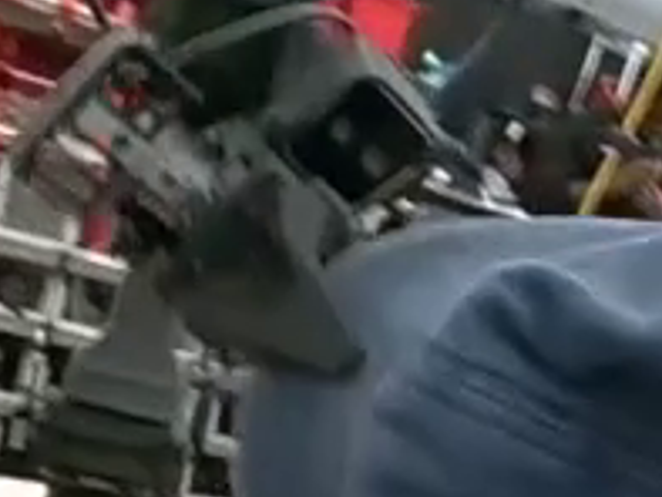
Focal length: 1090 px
Question: distance the spot at pixel column 58, row 485 and the spot at pixel column 572, row 1
Give it in centimeters. Return JSON.
Answer: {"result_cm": 522.8}

Question: distance the spot at pixel column 273, row 414 and the spot at pixel column 341, row 115
Give it in centimeters. Return JSON.
Answer: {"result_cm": 12.2}

Question: distance the spot at pixel column 42, row 85 and the spot at pixel column 462, row 485
Give it in centimeters. Return JSON.
Answer: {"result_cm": 226.7}

Question: Roughly how much farther back than the spot at pixel column 462, row 485 is the spot at pixel column 572, row 1? Give it in centimeters. Return JSON.
Answer: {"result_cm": 528.1}

